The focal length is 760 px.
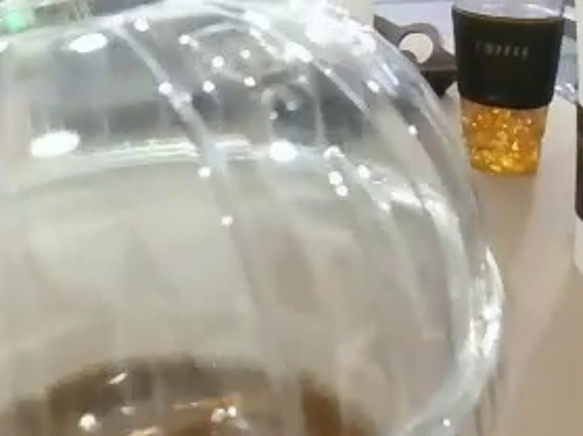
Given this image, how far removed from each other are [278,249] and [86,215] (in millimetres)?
21

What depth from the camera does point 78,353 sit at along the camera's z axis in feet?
0.254

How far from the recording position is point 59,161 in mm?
80

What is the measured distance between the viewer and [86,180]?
8.0cm

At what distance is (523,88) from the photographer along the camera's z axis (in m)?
0.477

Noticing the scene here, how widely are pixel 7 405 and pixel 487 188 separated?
447 mm

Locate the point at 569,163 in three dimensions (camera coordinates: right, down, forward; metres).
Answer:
(0.204, -0.043, 0.531)

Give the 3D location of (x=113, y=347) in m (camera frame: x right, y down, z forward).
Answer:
(-0.019, 0.014, 0.078)

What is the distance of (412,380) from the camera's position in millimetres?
85

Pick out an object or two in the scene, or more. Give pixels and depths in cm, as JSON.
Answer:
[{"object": "domed cup", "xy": [109, 366], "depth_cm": 7.8}]

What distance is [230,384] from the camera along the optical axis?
79 millimetres

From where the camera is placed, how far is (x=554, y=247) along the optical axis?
414 mm

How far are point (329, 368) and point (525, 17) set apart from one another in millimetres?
426

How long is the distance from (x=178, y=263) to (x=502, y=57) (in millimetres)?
430

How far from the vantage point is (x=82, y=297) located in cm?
7.8
